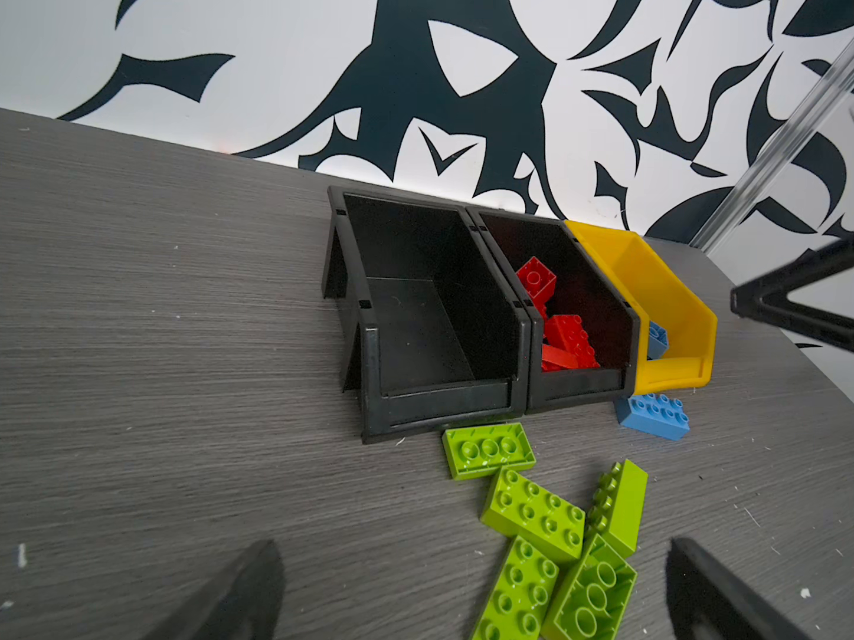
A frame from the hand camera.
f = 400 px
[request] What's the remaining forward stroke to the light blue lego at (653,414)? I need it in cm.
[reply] Roughly 23.6 cm ahead of the tips.
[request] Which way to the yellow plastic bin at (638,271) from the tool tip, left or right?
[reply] Right, judging by the image.
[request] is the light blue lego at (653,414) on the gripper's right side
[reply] Yep
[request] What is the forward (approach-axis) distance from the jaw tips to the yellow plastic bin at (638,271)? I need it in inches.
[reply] That'd be 15.4 in.
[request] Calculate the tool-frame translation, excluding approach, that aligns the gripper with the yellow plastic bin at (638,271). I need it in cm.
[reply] You'd move 20.8 cm to the right and 5.7 cm down.
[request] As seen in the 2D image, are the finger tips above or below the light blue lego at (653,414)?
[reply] In the 2D image, the finger tips are below the light blue lego at (653,414).
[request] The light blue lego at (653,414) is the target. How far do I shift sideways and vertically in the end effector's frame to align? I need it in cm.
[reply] In the end effector's frame, pointing the fingers straight at the light blue lego at (653,414) calls for a shift of 17.6 cm to the right and 13.6 cm down.
